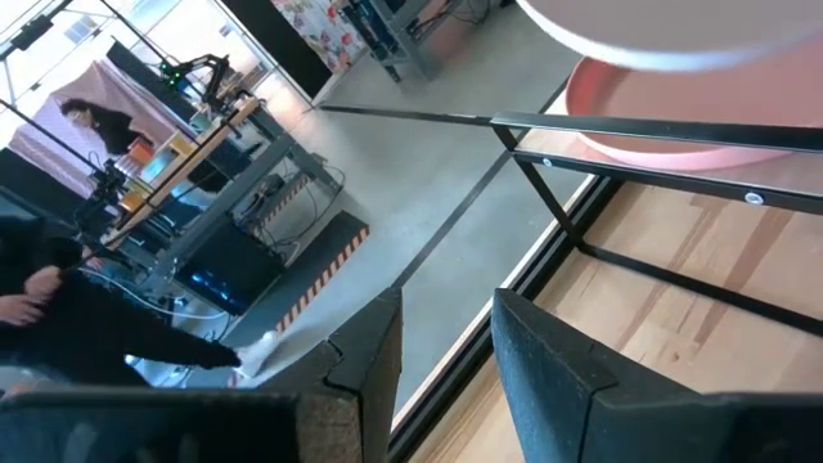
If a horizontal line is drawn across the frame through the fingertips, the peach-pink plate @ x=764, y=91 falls above it.
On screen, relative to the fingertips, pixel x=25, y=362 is lower.
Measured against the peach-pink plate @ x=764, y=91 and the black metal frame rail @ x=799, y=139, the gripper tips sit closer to the black metal frame rail.
